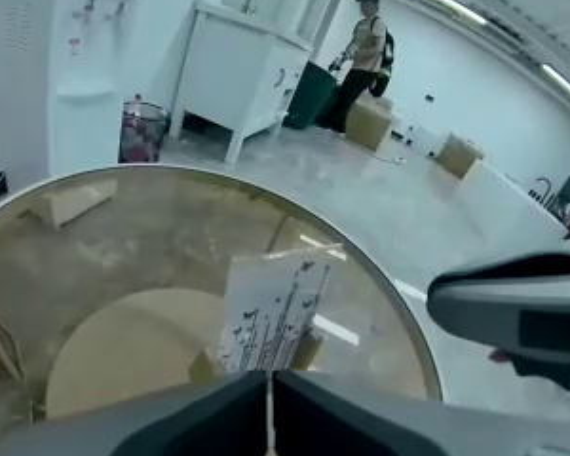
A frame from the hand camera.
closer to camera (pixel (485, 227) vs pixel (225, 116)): pixel (225, 116)
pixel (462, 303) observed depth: 12 cm
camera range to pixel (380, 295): 44 cm
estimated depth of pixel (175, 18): 112 cm
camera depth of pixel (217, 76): 137 cm
